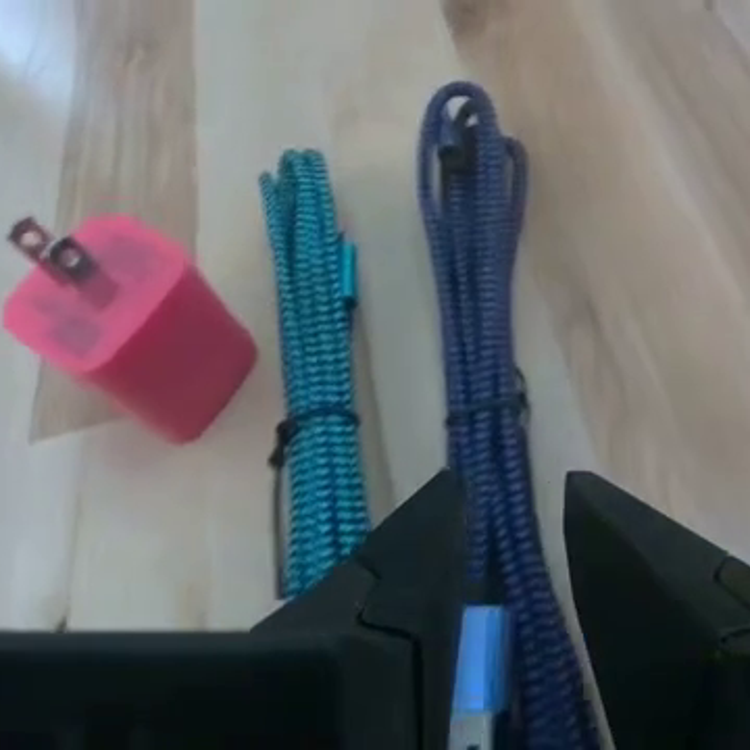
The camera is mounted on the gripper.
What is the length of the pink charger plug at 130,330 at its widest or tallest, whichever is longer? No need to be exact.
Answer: Approx. 6cm.
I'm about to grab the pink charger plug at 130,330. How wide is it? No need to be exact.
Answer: Approx. 3cm.
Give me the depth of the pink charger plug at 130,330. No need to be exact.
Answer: Approx. 13cm.
